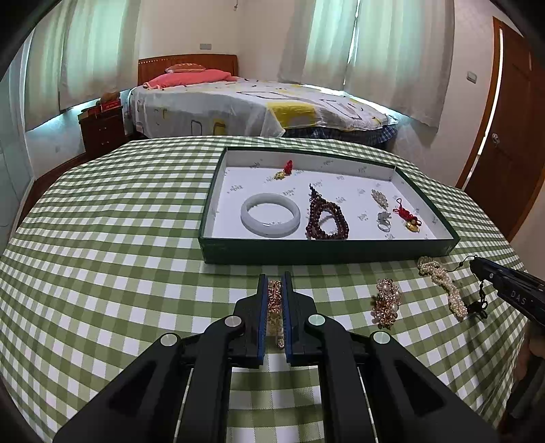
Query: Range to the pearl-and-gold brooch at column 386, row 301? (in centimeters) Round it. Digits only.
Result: 16
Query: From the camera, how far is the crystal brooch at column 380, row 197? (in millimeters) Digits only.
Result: 313
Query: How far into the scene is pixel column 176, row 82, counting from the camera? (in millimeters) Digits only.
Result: 1436
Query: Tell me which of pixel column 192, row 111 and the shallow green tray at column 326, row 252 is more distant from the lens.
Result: pixel column 192, row 111
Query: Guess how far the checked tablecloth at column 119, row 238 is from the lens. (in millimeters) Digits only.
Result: 191
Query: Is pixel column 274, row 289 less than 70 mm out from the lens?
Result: No
